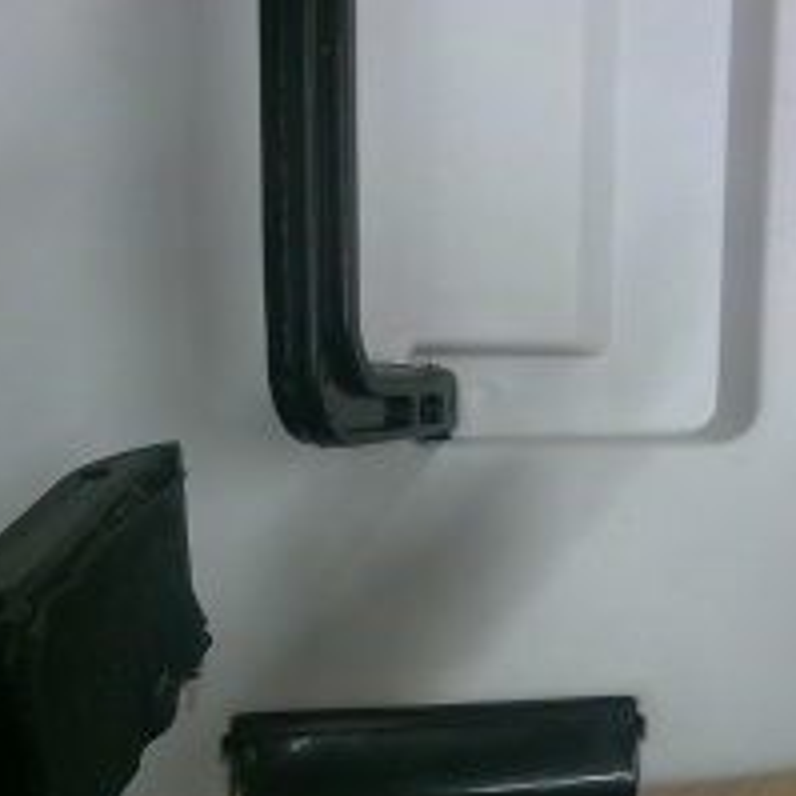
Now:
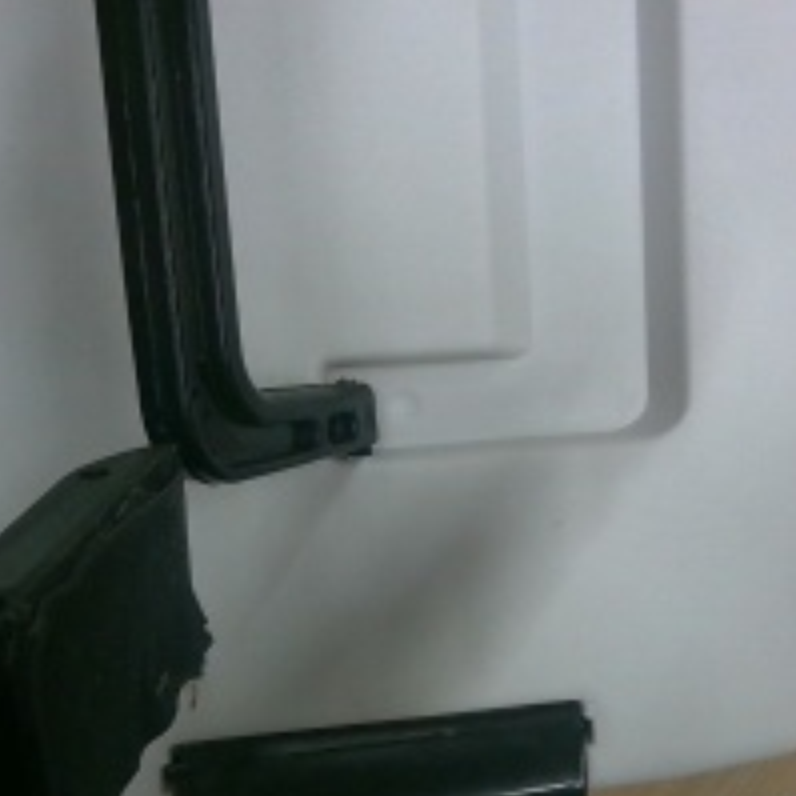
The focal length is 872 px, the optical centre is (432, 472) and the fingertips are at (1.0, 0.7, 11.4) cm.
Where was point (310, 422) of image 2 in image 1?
[405, 399]
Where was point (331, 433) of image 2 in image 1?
[422, 413]
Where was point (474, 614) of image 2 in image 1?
[538, 604]
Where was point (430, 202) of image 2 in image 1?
[524, 199]
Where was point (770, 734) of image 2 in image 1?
out of view
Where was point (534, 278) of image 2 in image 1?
[616, 279]
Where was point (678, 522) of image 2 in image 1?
[740, 526]
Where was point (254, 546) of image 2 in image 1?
[335, 520]
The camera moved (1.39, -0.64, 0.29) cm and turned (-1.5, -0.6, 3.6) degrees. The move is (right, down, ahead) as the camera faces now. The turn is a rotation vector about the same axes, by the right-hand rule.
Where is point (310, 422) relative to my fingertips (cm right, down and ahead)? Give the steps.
In image 1: (405, 399)
Lens distortion: small
Without the rotation = (405, 399) rotated by (1.5, 0.6, -3.6) degrees = (409, 378)
Disparity in x = 409 - 310 = 99 px
Pixels from centre = 409 - 432 = -23 px
Depth = (focal length × move right - pixels from centre × move ahead) / disparity = (872 × 1.39 - (-23) × 0.29) / 99 = (1212.08 - (-6.67)) / 99 = 1218.75 / 99 = 12.3 cm
Right of the camera = (x - centre x) × depth / focal length = (310 - 432) × 12.3 / 872 = -1.7 cm
Down from the camera = (y - centre y) × depth / focal length = (422 - 472) × 12.3 / 872 = -0.7 cm
From the fingertips = (right, down, depth) - fingertips = (-1.7, -0.7, 12.3) - (1.0, 0.7, 11.4) = (-2.7, -1.4, 0.9) cm
Would closing now pinch that exact spot? maybe
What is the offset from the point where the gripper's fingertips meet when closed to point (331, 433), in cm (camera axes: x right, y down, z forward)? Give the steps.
In image 1: (422, 413)
Lens distortion: small
Without the rotation = (422, 413) rotated by (1.5, 0.6, -3.6) degrees = (427, 391)
Disparity in x = 427 - 331 = 96 px
Pixels from centre = 427 - 432 = -5 px
Depth = (focal length × move right - pixels from centre × move ahead) / disparity = (872 × 1.39 - (-5) × 0.29) / 96 = (1212.08 - (-1.45)) / 96 = 1213.53 / 96 = 12.6 cm
Right of the camera = (x - centre x) × depth / focal length = (331 - 432) × 12.6 / 872 = -1.5 cm
Down from the camera = (y - centre y) × depth / focal length = (433 - 472) × 12.6 / 872 = -0.6 cm
From the fingertips = (right, down, depth) - fingertips = (-1.5, -0.6, 12.6) - (1.0, 0.7, 11.4) = (-2.5, -1.3, 1.2) cm
Would closing now pinch that exact spot? no
